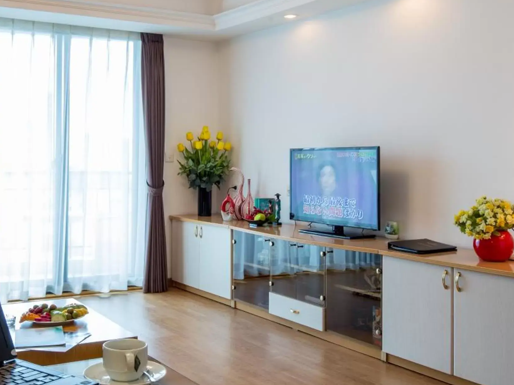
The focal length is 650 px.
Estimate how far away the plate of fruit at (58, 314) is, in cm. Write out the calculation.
Edges: (21, 315), (88, 313)
Physical size: about 31.9 cm
Apparent size = sqrt((88 - 21)^2 + (315 - 313)^2) = 67 px
Depth = focal length * physical size / apparent size = 650 * 31.9 / 67 = 309.5 cm
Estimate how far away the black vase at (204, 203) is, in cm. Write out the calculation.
Edges: (204, 187), (204, 217)
Physical size: about 28.0 cm
Apparent size = 217 - 187 = 30 px
Depth = focal length * physical size / apparent size = 650 * 28.0 / 30 = 606.7 cm
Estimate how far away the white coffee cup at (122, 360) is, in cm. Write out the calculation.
Edges: (102, 360), (148, 360)
Physical size: about 9.2 cm
Apparent size = 148 - 102 = 46 px
Depth = focal length * physical size / apparent size = 650 * 9.2 / 46 = 130.0 cm
